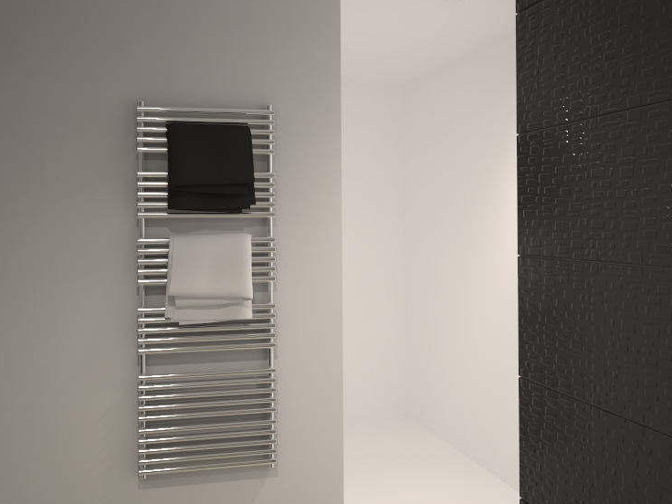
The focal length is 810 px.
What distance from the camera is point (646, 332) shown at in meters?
1.41

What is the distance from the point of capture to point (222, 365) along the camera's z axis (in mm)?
2883

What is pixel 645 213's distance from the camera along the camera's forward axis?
4.60 feet

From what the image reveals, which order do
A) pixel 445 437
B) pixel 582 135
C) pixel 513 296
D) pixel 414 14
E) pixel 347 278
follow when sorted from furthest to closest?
1. pixel 347 278
2. pixel 445 437
3. pixel 513 296
4. pixel 414 14
5. pixel 582 135

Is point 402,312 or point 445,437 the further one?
point 402,312

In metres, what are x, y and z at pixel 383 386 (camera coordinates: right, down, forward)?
(0.36, 1.02, 6.20)

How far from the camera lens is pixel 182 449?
9.23 feet

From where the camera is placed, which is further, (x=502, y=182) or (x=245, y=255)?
(x=502, y=182)

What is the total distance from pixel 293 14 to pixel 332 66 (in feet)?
0.77

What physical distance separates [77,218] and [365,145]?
142 inches

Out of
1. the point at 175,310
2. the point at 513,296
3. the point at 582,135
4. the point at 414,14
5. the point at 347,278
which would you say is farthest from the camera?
the point at 347,278

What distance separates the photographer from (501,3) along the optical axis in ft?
12.6

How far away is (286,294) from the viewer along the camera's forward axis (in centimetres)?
293

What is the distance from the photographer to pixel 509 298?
4532 millimetres

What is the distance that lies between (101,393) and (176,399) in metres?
0.25

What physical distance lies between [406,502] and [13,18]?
10.00ft

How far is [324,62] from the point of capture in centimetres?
293

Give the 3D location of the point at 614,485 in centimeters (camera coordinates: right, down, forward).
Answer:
(52, 43, 152)

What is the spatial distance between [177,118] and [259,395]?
1.02 m

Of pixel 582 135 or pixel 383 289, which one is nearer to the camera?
pixel 582 135

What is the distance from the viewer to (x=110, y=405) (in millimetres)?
2791

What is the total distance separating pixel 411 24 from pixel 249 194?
1892mm

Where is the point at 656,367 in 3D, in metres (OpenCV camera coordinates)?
(0.55, 0.20, 1.39)
